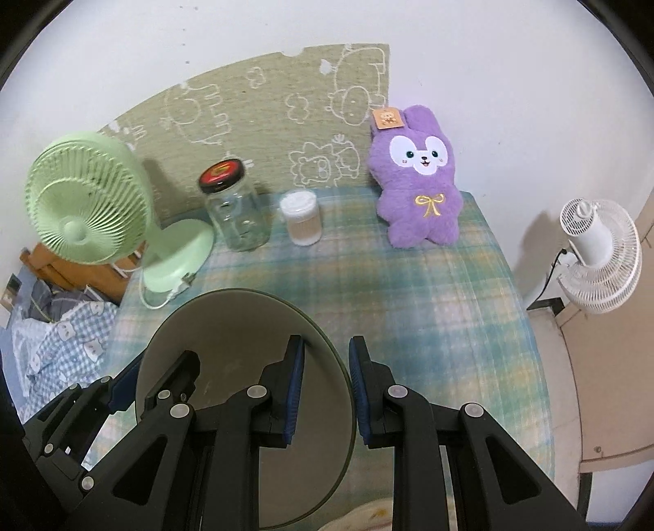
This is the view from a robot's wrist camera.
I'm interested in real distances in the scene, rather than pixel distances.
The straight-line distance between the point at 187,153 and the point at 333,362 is 0.463 meters.
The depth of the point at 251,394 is 0.075 meters.
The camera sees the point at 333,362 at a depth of 0.100 meters.
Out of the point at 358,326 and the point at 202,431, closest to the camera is the point at 202,431.
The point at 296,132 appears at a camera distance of 0.365 meters.
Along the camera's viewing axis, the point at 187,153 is 0.375 meters out.
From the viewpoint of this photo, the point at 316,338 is 0.107 meters away.
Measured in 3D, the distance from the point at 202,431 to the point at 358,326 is 0.260 meters.
